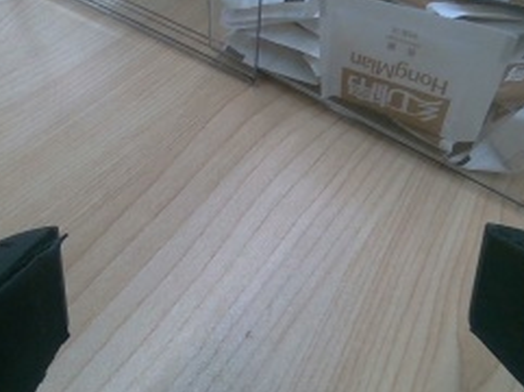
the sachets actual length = 6.5 centimetres
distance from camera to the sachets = 17.7 centimetres
